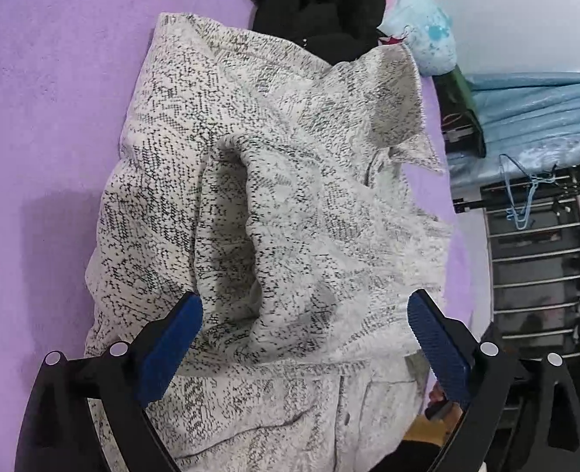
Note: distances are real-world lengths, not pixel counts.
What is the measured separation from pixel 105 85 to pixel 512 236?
1518 mm

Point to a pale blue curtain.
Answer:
(566, 115)

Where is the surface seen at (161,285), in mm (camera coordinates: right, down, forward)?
(-66, 26, 126)

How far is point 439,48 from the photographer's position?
608 mm

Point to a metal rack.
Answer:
(540, 267)

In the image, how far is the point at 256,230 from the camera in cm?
13.3

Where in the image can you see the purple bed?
(48, 95)

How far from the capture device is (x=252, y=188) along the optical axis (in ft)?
0.43

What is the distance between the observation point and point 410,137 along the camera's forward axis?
25.9 centimetres

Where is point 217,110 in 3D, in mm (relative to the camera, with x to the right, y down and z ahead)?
(-46, -78, 150)

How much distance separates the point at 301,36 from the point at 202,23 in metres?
0.13

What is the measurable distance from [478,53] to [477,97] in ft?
0.84

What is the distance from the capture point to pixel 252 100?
0.550 feet

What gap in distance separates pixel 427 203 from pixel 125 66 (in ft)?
2.00

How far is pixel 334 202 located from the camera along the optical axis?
20.0cm

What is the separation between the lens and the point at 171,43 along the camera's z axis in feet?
0.46

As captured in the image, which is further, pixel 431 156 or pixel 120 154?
pixel 431 156

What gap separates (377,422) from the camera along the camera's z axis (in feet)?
1.07

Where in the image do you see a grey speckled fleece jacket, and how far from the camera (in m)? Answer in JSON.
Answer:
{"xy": [307, 185], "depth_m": 0.168}

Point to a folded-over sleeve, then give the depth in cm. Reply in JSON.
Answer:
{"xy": [238, 245], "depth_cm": 15.8}

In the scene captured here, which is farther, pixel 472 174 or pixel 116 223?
pixel 472 174

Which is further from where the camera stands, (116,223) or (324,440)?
(324,440)
